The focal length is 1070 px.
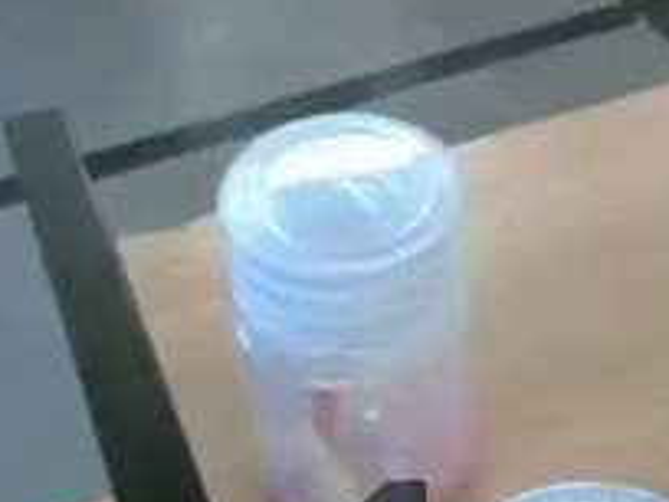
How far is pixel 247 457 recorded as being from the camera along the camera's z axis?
0.185 m

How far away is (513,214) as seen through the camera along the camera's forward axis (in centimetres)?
22.1

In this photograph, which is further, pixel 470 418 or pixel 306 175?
pixel 470 418

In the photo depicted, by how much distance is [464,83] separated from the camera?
1871 mm

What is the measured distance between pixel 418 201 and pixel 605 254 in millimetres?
83

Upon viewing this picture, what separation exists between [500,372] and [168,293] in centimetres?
6.7

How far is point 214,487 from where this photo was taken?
0.181 meters

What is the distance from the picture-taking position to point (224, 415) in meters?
0.192

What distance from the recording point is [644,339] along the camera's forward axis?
194 millimetres

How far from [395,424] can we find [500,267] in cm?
6.5

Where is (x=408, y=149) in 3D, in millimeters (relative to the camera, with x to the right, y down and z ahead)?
(10, -13, 145)

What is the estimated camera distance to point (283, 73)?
76.18 inches

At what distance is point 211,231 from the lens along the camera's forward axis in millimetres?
224

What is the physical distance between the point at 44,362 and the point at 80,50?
0.735 metres

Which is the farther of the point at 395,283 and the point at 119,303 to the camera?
the point at 119,303

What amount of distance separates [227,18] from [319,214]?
1.993 meters

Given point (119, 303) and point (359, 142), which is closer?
point (359, 142)

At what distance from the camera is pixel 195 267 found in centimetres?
21.9

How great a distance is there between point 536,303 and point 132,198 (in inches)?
61.47

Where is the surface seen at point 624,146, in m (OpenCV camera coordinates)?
(0.065, -0.024, 0.235)

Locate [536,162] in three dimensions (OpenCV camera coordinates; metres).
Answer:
(0.044, -0.019, 0.232)
